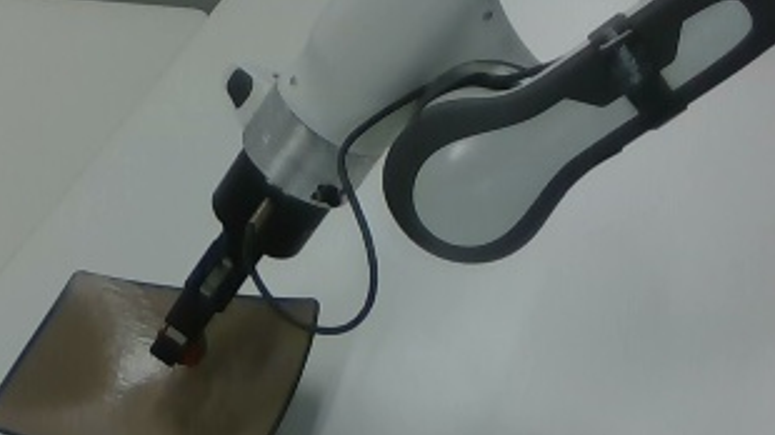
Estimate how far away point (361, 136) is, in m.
0.99
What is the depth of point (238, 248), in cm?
104.8
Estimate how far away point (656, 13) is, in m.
0.84
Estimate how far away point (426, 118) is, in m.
0.91
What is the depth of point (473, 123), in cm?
88.2
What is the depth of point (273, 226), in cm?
103.4
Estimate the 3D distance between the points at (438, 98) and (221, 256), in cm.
20.1
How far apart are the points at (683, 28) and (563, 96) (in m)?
0.07
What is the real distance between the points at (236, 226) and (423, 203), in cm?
17.8
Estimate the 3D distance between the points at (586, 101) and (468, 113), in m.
0.07
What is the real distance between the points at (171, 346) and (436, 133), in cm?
29.8
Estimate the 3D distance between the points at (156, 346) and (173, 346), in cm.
1.9
